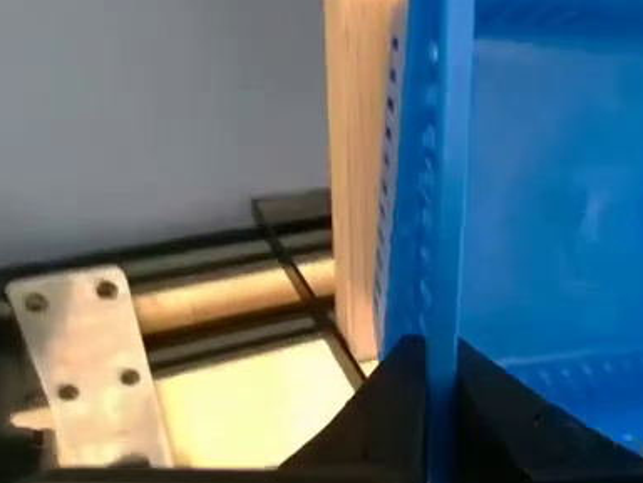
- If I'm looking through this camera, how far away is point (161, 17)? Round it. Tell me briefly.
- It's 26 cm away.
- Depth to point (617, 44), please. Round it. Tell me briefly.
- I'd estimate 17 cm.
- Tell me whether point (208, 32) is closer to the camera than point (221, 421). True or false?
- true
